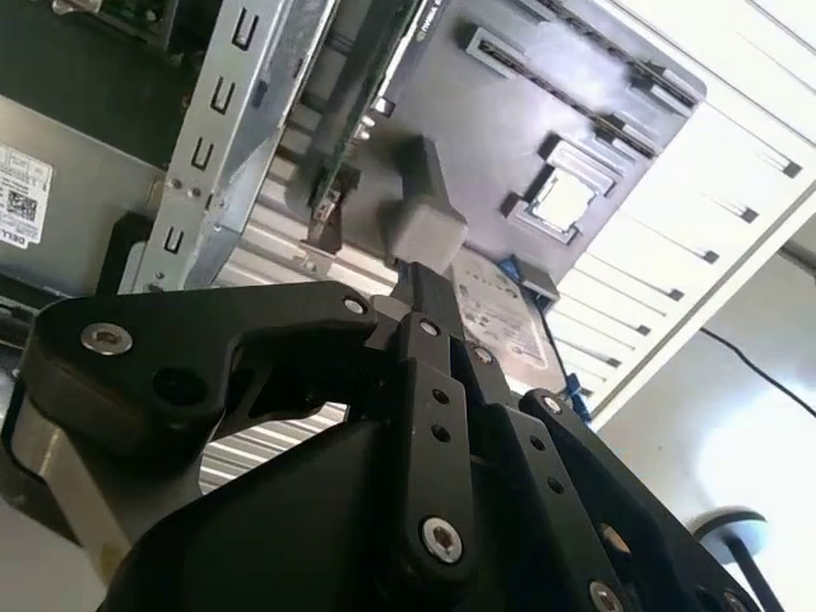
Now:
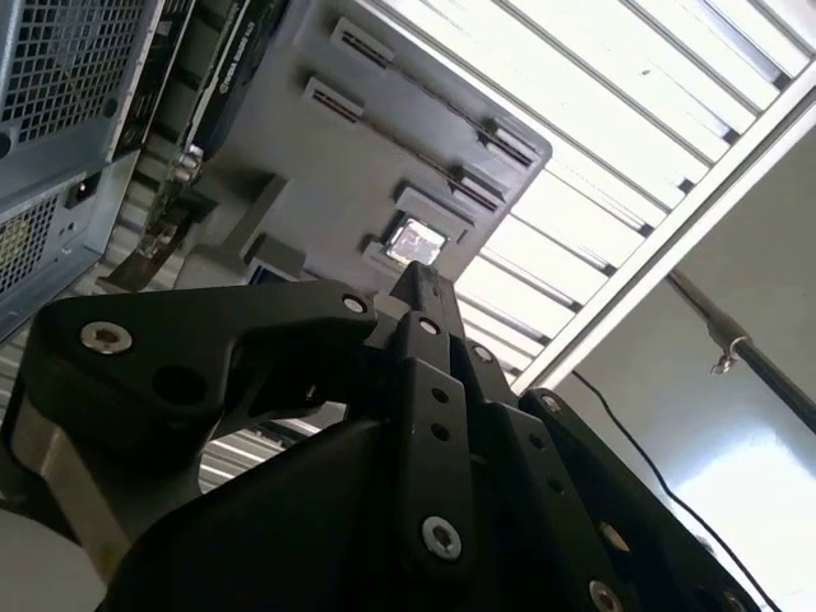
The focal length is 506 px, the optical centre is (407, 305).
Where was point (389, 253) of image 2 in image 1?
[535, 211]
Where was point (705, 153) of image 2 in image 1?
out of view
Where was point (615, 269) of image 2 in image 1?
[755, 214]
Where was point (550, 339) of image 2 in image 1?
[682, 294]
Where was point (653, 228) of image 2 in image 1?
[801, 167]
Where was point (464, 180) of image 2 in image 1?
[624, 127]
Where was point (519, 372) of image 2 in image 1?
[647, 331]
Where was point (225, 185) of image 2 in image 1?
[369, 150]
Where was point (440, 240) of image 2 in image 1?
[588, 194]
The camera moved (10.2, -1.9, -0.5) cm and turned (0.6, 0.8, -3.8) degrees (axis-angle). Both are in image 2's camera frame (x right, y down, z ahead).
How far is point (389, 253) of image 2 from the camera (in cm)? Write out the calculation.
Same point in image 1: (535, 211)
Lens distortion: small
Without the rotation = (535, 211) rotated by (-0.6, -0.8, 3.8) degrees = (533, 225)
Shift in x = 533 − 389 = 144 px
Pixels from centre = 533 − 407 = 126 px
Depth = (focal length × move right − pixels from centre × move ahead) ÷ shift = (506 × 10.2 − 126 × (-0.5)) ÷ 144 = (5161.2 − (-63)) ÷ 144 = 5224.2 ÷ 144 = 36.3 cm
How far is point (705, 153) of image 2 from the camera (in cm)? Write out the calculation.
Same point in image 1: out of view, so can't triangulate
Depth by eye ≈ 34.3 cm
